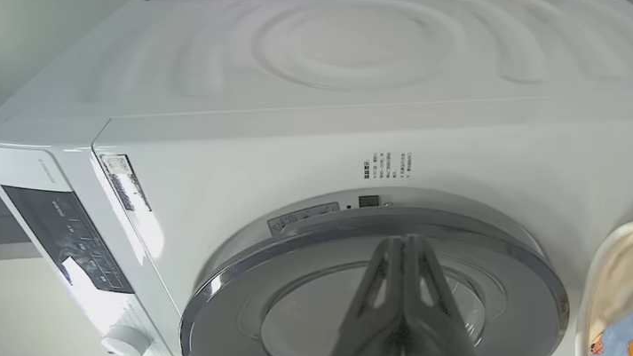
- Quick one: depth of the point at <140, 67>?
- 555 mm.
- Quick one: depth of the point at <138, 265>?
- 537 mm.
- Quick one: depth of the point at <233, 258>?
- 451 mm.
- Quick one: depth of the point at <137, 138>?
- 436 mm.
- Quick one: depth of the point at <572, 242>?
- 481 mm.
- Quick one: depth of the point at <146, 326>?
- 619 mm.
